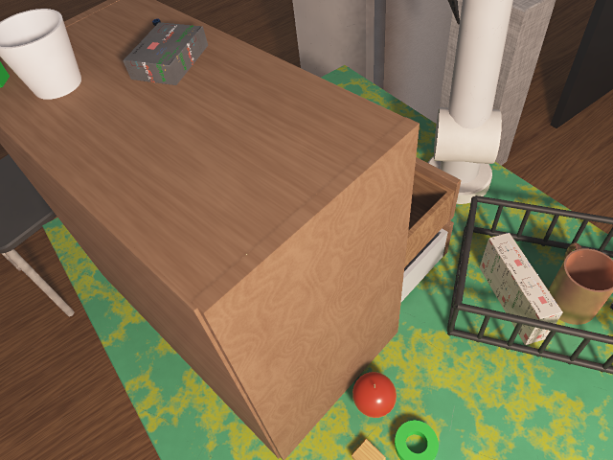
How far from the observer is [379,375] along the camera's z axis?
758 mm

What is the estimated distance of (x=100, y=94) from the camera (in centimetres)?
58.5

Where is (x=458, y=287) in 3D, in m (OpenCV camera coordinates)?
(0.245, 0.093, 0.786)

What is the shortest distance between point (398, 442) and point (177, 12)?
703mm

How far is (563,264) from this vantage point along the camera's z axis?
2.591ft

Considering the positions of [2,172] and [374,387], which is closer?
[374,387]

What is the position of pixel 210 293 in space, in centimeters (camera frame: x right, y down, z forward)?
(-7.8, 5.1, 39.3)

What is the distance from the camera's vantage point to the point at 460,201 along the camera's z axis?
1.013m

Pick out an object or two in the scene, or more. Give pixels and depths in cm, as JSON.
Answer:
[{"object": "box", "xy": [166, 53], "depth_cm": 57.6}, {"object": "cup", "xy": [40, 57], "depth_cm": 54.0}, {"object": "mug", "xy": [586, 274], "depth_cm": 84.3}]

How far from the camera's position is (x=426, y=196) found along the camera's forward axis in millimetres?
824

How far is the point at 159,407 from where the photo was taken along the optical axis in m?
0.817

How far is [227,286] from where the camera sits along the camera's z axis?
39.6 cm

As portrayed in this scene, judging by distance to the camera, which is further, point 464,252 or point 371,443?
point 464,252

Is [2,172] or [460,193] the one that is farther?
[2,172]

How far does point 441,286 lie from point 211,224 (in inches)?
23.08

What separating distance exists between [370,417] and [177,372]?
0.339 m

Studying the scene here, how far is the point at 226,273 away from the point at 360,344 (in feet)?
1.264

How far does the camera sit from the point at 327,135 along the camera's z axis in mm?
498
